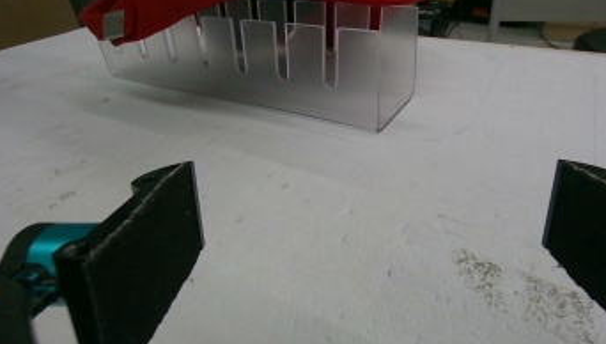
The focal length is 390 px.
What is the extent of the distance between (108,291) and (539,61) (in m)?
0.368

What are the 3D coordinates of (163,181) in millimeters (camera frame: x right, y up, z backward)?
(-29, -2, -83)

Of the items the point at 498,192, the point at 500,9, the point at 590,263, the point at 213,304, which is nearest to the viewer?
the point at 590,263

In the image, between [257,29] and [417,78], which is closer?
[257,29]

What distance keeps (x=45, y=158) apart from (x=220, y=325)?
0.202 meters

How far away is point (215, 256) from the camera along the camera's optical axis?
178mm

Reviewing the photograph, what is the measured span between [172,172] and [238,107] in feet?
0.735

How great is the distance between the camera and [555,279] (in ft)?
0.472

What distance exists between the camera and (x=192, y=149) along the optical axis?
0.850 ft

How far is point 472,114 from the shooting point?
0.839 feet

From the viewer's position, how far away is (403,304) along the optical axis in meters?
0.145

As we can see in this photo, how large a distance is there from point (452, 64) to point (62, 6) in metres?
1.748

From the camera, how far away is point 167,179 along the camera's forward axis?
8.4cm

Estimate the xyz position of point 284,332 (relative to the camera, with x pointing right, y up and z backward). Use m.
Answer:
(-0.007, -0.059, -0.143)

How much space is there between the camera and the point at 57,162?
0.267 meters

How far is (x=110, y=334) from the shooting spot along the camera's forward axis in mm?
64

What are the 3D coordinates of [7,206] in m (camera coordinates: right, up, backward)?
(-0.168, -0.020, -0.231)

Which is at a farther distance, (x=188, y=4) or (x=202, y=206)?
(x=188, y=4)

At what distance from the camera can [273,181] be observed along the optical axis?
0.719ft

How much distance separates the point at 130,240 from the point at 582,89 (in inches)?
12.53

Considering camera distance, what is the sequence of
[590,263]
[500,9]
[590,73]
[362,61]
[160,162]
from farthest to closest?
[500,9], [590,73], [160,162], [362,61], [590,263]

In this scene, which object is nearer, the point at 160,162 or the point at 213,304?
the point at 213,304

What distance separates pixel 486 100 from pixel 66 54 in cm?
48.6
